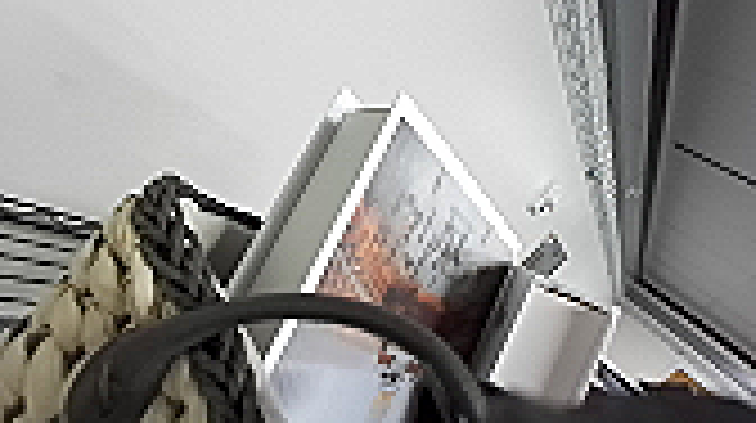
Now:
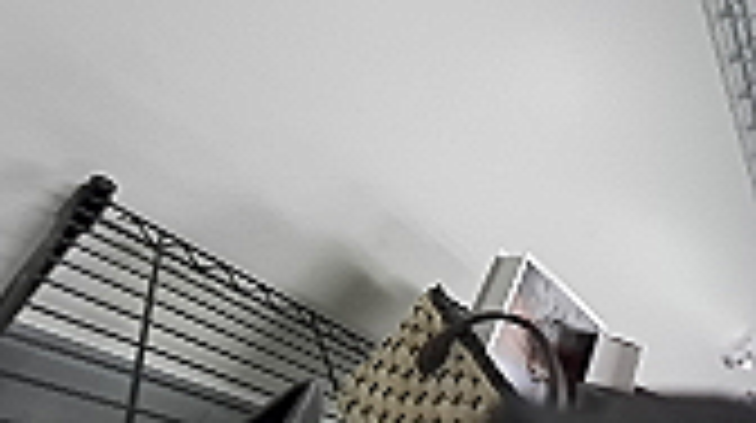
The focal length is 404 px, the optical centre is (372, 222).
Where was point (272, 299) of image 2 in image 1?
out of view
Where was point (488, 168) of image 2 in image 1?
out of view
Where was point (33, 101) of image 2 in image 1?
out of view
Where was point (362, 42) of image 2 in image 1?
out of view
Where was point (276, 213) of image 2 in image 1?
out of view
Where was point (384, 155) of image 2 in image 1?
out of view
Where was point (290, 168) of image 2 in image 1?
out of view
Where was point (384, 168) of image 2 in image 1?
out of view
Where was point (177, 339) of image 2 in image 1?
out of view
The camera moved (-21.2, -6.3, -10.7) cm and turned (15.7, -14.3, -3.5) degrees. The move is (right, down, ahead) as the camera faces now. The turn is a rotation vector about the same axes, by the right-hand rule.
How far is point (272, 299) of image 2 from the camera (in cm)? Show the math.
In image 1: out of view, so can't triangulate
Estimated depth: about 59.5 cm
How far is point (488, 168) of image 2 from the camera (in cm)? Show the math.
In image 1: out of view, so can't triangulate
Estimated depth: about 67.3 cm
